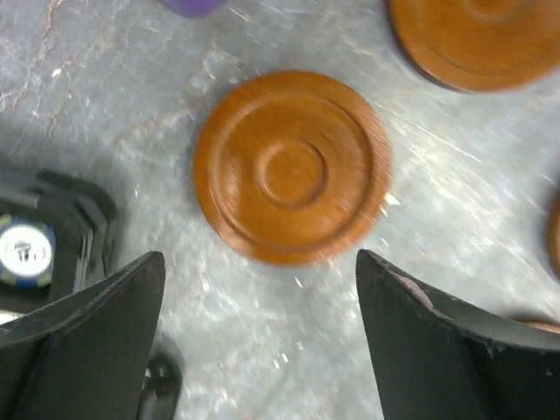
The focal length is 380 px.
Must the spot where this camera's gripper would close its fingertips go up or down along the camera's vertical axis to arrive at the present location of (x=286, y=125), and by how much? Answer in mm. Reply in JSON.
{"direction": "up", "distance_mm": 65}

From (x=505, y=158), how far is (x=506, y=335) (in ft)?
0.59

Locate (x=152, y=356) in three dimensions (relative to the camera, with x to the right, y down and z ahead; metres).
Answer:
(-0.086, 0.099, 0.250)

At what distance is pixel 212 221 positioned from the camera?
0.707ft

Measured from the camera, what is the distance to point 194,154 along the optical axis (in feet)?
0.71

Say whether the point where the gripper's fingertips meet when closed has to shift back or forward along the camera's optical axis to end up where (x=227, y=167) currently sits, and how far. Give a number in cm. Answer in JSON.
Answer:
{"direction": "forward", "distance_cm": 6.1}

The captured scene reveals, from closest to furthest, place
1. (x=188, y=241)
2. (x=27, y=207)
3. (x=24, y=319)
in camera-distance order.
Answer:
(x=24, y=319) → (x=27, y=207) → (x=188, y=241)

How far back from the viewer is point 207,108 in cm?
21.1

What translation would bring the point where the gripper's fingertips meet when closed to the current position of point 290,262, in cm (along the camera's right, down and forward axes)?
(1.5, 1.2, 7.6)

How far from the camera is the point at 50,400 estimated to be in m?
0.07

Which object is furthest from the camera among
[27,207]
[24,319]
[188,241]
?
[188,241]

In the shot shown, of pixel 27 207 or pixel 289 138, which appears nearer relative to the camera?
pixel 27 207

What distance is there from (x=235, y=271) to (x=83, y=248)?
0.09 meters

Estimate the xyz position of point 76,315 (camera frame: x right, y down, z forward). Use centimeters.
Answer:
(-4.6, 2.4, 8.2)

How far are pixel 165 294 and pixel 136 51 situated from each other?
0.15 metres

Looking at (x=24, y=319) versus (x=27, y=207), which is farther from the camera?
(x=27, y=207)

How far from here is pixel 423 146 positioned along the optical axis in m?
0.22

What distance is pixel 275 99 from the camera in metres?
0.20

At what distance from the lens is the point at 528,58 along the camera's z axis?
19.9 cm

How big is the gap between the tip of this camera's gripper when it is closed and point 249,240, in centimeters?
7.3

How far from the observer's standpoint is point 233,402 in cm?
26.3

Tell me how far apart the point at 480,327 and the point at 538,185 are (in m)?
0.19

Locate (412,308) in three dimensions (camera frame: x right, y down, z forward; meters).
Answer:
(0.032, 0.024, 0.094)

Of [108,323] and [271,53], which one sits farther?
[271,53]

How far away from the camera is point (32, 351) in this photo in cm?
6.1

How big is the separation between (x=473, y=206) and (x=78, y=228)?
0.22 metres

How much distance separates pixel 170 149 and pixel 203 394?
0.17 metres
